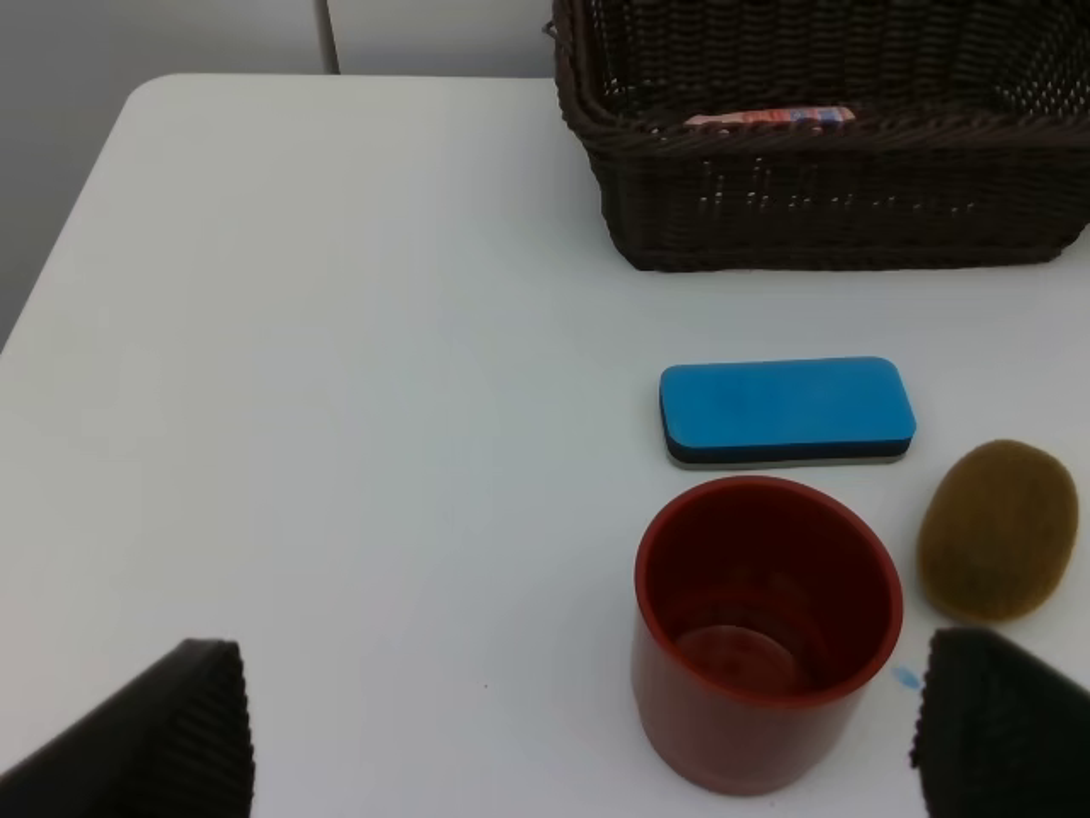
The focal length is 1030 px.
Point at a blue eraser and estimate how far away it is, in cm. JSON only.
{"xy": [830, 408], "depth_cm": 47.0}
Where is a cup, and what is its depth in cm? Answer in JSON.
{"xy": [770, 604], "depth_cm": 39.5}
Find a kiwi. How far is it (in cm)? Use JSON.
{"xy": [1000, 524], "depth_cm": 39.8}
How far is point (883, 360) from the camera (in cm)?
48.9
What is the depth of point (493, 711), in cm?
39.3
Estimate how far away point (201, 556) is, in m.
0.437
